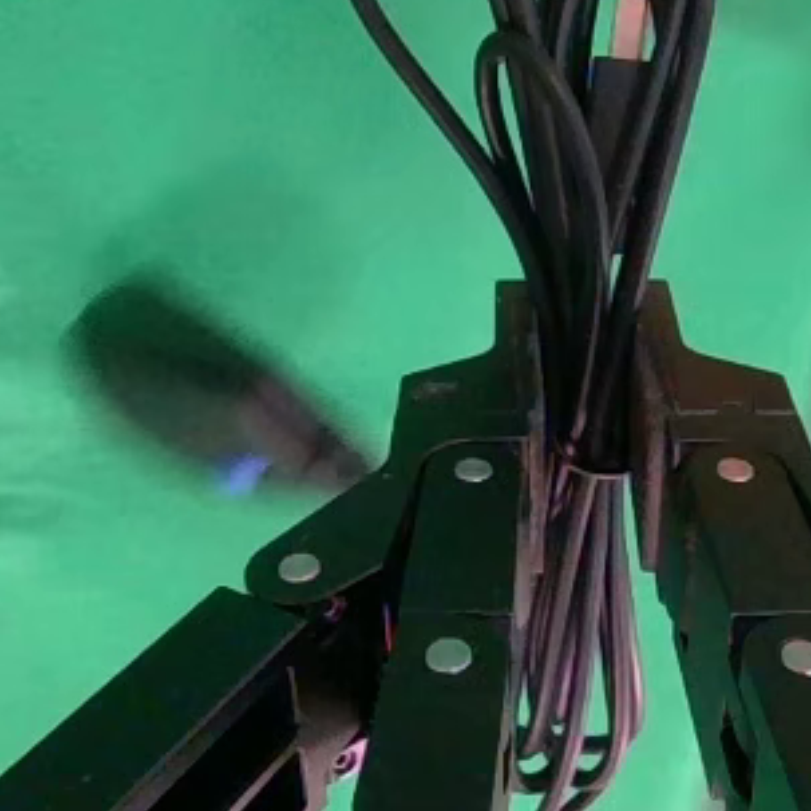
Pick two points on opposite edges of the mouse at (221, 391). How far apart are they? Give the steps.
True size ≈ 3.9 cm
Opposite edges: (172, 453), (256, 349)
Size in the image = √((256 - 172)² + (453 - 349)²) = 134 px
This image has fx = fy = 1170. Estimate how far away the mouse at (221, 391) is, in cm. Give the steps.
Distance = focal length × true size / size in the image = 1170 × 3.9 / 134 = 34.1 cm
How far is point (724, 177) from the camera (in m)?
0.405
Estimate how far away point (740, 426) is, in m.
0.122
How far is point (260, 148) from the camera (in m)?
0.335
